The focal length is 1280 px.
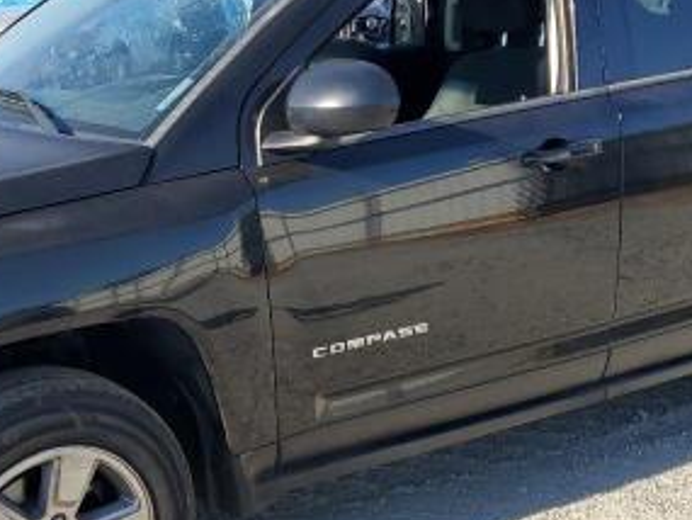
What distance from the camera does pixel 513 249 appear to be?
364 cm

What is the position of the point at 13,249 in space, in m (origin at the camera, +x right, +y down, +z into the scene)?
(-0.74, -0.02, 2.81)

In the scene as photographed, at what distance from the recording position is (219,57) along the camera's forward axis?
10.8 feet

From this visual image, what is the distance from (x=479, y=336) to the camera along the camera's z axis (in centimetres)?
362

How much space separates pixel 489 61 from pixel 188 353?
148 centimetres

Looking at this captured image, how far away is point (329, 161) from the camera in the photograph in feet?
10.8

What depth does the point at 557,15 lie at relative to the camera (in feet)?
12.8

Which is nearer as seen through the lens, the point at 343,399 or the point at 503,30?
the point at 343,399

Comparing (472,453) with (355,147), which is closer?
(355,147)

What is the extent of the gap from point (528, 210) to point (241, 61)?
0.94 m

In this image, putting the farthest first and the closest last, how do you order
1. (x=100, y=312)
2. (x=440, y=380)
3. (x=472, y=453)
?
(x=472, y=453), (x=440, y=380), (x=100, y=312)

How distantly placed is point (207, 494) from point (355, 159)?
959 mm

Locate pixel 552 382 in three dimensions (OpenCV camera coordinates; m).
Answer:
(0.61, 0.36, 3.86)

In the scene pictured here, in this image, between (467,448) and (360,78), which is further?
(467,448)

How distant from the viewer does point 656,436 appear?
4606 mm

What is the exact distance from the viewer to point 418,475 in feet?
14.0

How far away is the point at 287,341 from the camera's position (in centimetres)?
323

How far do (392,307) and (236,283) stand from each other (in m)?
0.49

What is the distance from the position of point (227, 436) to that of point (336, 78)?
0.93 m

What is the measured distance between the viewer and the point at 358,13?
349 centimetres

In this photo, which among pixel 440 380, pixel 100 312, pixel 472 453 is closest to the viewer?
pixel 100 312

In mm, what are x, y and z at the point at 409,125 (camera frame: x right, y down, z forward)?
(168, -364, 3498)

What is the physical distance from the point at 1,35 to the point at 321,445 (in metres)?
1.96
